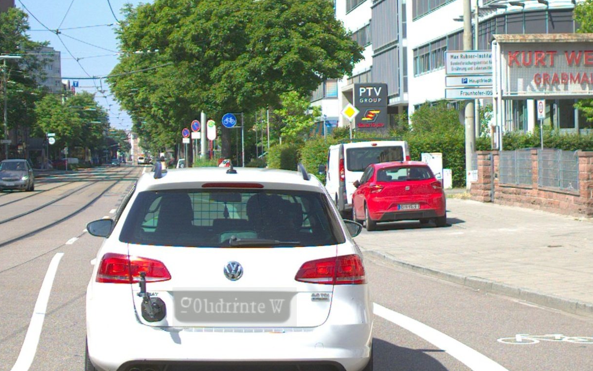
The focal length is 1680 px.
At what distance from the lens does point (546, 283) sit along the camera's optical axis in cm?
1910

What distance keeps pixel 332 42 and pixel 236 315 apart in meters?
65.5

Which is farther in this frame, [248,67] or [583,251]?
[248,67]

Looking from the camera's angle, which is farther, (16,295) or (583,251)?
(583,251)

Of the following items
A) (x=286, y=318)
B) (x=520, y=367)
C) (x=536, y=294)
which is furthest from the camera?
(x=536, y=294)

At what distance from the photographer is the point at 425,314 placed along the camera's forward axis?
53.4 feet

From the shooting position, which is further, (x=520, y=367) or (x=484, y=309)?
(x=484, y=309)

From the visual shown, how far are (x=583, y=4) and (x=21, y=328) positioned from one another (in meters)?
56.2

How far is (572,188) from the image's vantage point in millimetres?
36480

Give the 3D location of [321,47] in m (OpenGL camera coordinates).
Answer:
(1.10, 5.87, -71.82)

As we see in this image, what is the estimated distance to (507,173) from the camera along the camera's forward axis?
46.5 metres

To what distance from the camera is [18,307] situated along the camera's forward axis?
17538 mm

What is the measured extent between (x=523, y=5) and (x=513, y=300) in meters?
52.8

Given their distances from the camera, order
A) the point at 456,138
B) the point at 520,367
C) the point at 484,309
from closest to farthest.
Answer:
the point at 520,367
the point at 484,309
the point at 456,138

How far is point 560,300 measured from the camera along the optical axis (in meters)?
17.9

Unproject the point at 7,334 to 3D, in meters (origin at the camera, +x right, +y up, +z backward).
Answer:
(-2.51, -1.28, -14.58)

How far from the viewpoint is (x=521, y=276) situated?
20.3m

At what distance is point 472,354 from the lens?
1299cm

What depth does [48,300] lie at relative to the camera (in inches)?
710

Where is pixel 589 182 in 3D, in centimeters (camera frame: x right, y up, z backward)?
(605, 6, -3459)

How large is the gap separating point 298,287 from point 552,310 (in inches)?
317

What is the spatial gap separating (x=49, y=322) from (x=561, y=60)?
33.7 m

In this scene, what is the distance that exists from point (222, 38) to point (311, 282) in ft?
214
